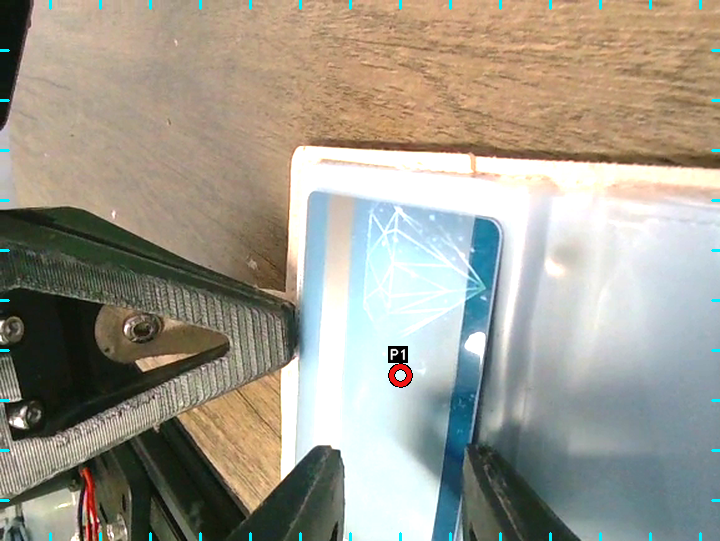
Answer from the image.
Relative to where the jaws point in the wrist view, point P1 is 1.2cm up.
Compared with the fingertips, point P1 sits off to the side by 0.1cm left.
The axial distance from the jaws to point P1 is 1.6cm.
